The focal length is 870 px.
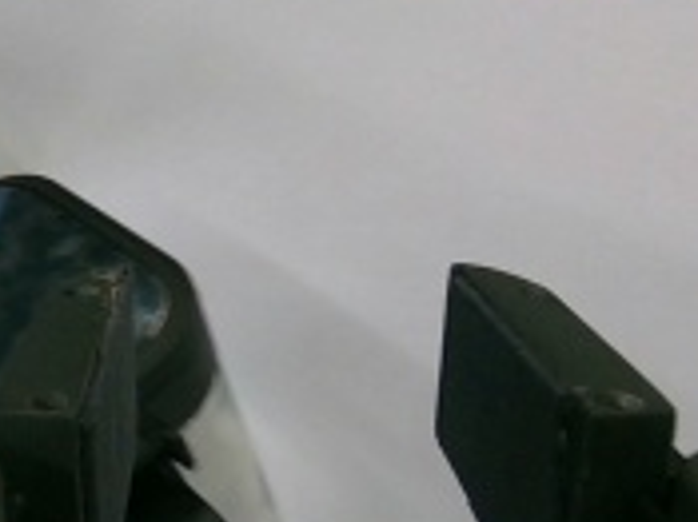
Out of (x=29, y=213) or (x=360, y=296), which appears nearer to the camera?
(x=29, y=213)

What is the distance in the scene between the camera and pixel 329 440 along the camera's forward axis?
226 mm

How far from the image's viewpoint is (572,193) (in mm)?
276

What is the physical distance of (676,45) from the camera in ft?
1.045

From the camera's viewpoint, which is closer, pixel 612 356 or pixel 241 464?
pixel 612 356

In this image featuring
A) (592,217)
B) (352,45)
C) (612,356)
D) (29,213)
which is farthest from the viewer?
(352,45)

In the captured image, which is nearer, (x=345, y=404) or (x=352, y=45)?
(x=345, y=404)

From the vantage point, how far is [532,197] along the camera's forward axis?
278mm

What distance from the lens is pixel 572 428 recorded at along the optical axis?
77 millimetres

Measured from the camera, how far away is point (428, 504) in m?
0.211

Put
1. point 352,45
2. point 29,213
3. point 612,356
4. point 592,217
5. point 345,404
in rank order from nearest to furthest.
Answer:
point 612,356 < point 29,213 < point 345,404 < point 592,217 < point 352,45

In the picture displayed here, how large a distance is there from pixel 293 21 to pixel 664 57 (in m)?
0.143

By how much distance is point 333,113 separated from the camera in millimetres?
320

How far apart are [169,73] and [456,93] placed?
11.8 centimetres

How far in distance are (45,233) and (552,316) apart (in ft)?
0.360

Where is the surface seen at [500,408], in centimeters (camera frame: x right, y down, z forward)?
(1.5, 1.5, 9.0)

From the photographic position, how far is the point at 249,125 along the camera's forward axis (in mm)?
322

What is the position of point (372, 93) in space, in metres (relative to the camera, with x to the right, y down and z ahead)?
(0.007, -0.061, 0.324)

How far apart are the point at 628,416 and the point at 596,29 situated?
28.2 cm

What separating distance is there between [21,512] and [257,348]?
7.06 inches

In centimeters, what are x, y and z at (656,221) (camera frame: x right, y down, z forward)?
(8.7, -1.1, 26.5)

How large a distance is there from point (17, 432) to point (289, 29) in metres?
0.312

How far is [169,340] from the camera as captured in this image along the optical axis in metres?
0.145
